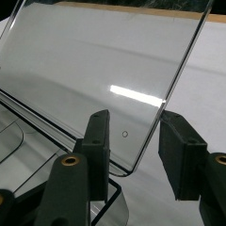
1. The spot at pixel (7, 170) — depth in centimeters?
Somewhere near 16.8 cm.
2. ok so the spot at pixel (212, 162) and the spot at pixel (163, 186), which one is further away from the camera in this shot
The spot at pixel (163, 186) is farther.
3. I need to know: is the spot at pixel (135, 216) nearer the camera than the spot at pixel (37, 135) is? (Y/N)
Y
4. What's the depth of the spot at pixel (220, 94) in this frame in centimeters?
It's about 18.3 cm away.
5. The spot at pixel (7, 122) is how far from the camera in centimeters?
The camera is 21.1 cm from the spot at pixel (7, 122).
